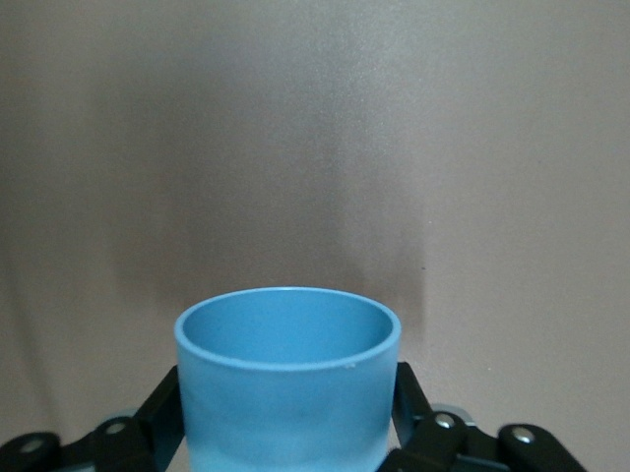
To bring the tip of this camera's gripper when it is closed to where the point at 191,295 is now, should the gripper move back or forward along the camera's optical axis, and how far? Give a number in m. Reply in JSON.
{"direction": "forward", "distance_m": 0.031}

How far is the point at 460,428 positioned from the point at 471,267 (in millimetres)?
104

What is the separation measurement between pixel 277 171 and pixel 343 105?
4.8cm

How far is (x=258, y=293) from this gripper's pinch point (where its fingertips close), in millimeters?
38

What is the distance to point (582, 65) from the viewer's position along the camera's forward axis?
194 mm

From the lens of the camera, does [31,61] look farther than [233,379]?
Yes

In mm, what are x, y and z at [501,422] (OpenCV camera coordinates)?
(95, 95, 194)

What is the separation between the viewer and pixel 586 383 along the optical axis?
195mm

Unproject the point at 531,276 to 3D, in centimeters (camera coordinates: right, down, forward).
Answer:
(11.0, 2.0, 19.5)

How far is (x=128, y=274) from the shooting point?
0.19 metres

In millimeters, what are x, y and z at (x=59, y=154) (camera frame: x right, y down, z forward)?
(-133, -43, 194)

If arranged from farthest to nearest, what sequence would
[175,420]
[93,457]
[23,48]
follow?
[23,48]
[175,420]
[93,457]

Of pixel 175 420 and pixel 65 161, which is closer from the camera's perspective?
pixel 175 420

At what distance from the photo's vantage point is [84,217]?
194mm

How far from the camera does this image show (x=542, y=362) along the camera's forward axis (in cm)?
19.5

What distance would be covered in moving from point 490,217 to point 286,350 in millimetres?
122

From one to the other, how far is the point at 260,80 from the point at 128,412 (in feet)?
0.52

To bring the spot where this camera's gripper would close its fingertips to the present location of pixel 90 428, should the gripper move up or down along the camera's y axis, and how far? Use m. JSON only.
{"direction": "down", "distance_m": 0.039}

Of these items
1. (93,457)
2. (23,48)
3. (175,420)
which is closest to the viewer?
(93,457)

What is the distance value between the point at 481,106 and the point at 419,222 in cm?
6.8

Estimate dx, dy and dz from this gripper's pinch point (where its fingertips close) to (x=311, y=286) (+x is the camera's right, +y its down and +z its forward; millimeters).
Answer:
(8, -35, 32)

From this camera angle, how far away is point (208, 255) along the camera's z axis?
195mm

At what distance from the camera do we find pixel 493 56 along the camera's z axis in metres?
0.19

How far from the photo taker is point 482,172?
0.637 feet

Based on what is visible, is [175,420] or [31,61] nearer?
[175,420]

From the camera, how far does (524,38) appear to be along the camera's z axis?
0.19m

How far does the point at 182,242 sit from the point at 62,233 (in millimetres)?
62
